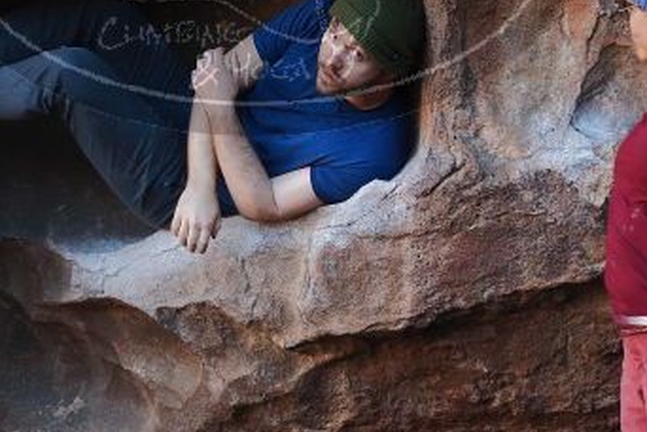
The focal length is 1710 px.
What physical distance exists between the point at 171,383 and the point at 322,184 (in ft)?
1.61

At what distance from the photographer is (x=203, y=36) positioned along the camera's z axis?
3196 millimetres

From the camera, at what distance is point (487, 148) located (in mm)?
2829

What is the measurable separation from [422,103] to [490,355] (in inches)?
17.7

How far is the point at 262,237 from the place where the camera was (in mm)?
2927

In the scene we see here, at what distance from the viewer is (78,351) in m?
3.21

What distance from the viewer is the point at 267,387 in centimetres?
301

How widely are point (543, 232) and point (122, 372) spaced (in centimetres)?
86

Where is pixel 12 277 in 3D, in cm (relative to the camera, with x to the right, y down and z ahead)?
(-57, 11, 312)

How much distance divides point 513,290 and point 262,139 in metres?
0.51

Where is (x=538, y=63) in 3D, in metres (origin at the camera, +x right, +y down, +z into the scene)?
(0.36, -0.25, 2.84)

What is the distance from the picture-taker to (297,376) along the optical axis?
2998mm

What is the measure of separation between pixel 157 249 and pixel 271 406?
0.35 meters

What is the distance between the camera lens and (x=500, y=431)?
10.1 feet

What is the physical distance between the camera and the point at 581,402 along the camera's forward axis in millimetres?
3014

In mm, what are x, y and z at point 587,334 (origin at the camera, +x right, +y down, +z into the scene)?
(449, 201, 2943)

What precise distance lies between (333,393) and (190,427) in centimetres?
27

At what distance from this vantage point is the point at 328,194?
9.52 feet
